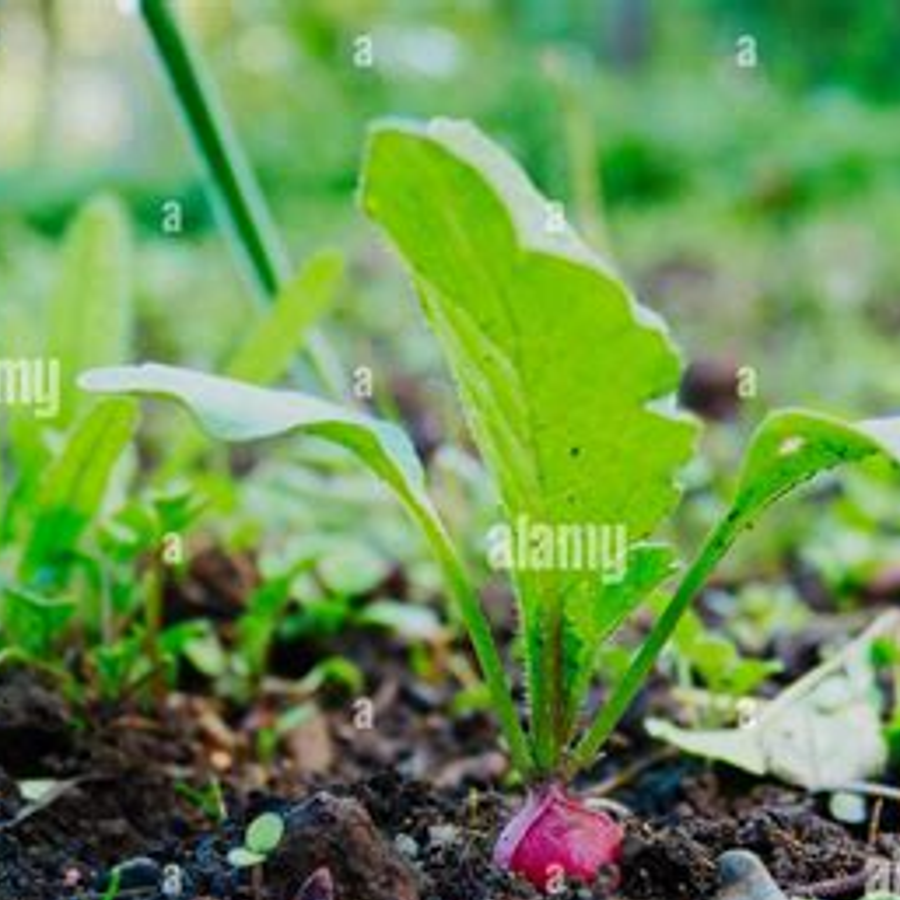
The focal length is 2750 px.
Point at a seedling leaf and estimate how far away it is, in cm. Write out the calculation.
Location: (537, 372)
Endpoints: (453, 120), (565, 744)
Size in pixels = sqrt((565 - 453)^2 + (744 - 120)^2) = 634 px
Real size ≈ 10.0 cm
Depth = focal length * real size / size in pixels = 2750 * 10.0 / 634 = 43.4 cm
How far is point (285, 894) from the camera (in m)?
0.472
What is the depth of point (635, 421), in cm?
44.1
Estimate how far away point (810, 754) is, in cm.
54.5
